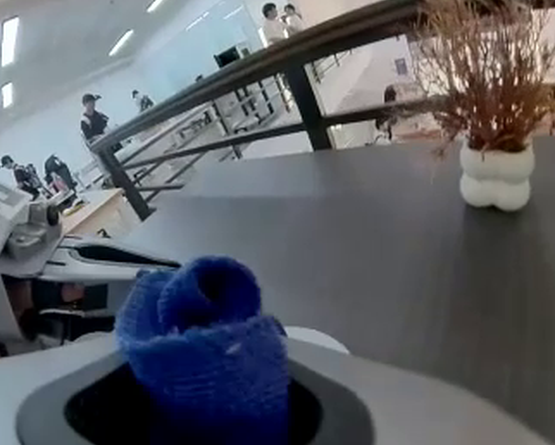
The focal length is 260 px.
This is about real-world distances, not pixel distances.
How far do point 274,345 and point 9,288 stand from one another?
154 millimetres

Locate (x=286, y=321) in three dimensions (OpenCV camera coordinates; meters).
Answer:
(0.014, 0.118, 0.310)

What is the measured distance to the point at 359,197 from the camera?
0.45 metres

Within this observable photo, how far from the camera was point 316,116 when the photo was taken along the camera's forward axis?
2.247 ft

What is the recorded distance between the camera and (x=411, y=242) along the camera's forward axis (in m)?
0.34

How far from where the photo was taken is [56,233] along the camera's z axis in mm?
151

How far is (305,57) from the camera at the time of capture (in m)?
0.58

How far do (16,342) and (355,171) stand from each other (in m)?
0.54

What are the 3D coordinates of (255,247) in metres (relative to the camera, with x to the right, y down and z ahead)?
(-0.035, 0.042, 0.438)

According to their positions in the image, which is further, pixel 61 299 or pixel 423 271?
pixel 423 271

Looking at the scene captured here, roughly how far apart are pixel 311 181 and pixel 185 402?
506 mm

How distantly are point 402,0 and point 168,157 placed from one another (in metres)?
1.09

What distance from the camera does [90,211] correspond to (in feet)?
3.42

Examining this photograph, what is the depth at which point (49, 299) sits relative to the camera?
4.66 inches

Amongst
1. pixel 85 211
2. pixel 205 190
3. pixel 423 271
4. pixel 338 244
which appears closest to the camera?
pixel 423 271

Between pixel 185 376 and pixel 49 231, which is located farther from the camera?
pixel 49 231

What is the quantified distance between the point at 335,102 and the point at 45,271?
15.907 ft

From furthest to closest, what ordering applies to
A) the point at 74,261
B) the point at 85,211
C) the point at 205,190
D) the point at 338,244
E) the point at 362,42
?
the point at 85,211
the point at 205,190
the point at 362,42
the point at 338,244
the point at 74,261

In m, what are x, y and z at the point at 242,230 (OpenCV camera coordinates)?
(-0.066, 0.015, 0.491)

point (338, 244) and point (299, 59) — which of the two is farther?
point (299, 59)

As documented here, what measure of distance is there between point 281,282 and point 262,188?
0.926 ft

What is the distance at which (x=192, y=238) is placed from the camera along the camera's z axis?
0.53 metres

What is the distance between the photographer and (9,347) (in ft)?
0.34
